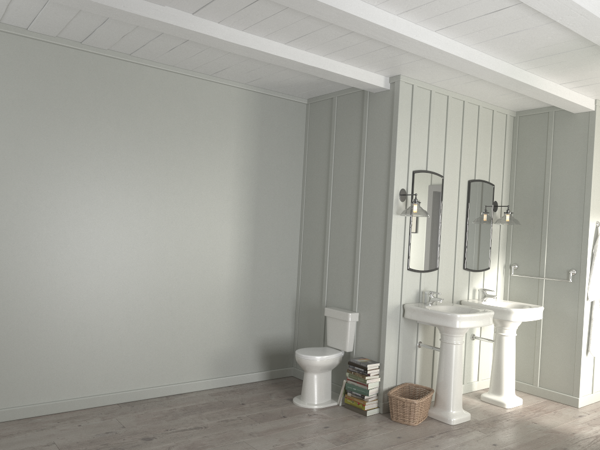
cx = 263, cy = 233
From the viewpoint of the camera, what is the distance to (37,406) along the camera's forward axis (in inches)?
150

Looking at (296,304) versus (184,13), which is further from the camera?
(296,304)

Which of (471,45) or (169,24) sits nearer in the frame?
(169,24)

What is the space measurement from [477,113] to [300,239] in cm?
206

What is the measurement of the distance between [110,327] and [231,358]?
121cm

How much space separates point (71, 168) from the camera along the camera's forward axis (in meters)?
3.88

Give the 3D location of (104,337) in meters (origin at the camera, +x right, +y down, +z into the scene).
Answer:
(-1.26, 0.82, 4.08)

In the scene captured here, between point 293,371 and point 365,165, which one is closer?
point 365,165

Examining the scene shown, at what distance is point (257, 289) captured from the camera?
16.2 ft

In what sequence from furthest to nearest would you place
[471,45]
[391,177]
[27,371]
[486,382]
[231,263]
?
[486,382] → [231,263] → [391,177] → [27,371] → [471,45]

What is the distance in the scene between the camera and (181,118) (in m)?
4.39

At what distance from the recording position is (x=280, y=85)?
186 inches

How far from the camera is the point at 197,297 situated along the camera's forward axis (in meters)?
4.55

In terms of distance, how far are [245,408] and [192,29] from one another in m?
2.89

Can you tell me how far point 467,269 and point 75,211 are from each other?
138 inches

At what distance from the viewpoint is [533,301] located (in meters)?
5.04

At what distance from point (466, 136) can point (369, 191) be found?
1.16 metres

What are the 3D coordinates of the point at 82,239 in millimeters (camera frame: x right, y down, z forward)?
(-1386, 52, 3955)

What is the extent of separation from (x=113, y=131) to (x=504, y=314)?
3594 mm

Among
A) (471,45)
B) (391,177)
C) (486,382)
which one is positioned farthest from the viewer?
(486,382)

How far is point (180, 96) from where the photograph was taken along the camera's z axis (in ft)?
14.4

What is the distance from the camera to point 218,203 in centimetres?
464

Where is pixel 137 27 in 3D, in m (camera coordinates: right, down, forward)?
(-0.85, -1.40, 3.52)
